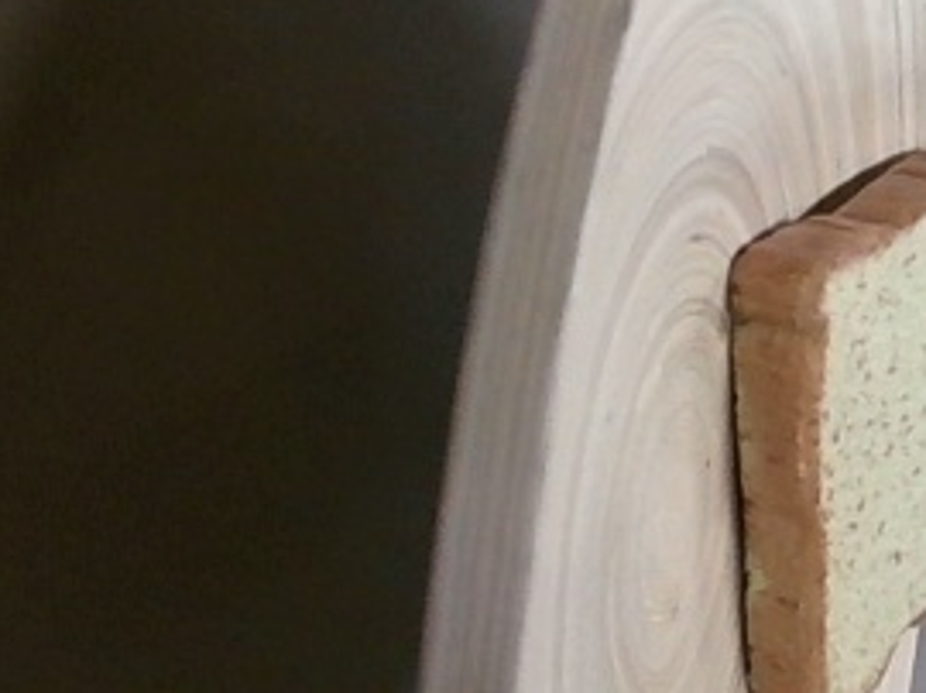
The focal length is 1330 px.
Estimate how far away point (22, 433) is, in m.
0.17
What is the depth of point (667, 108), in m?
0.19
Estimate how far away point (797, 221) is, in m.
0.25
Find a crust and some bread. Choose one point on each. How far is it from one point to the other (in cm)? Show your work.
Crust: pixel (780, 276), depth ≈ 22.1 cm
Bread: pixel (886, 313), depth ≈ 24.2 cm
Difference across the image ≈ 2.4 cm
Depth difference = 24.2 - 22.1 = 2.1 cm
Distance = sqrt(difference across the image^2 + depth difference^2) = sqrt(2.4^2 + 2.1^2) = 3.2 cm
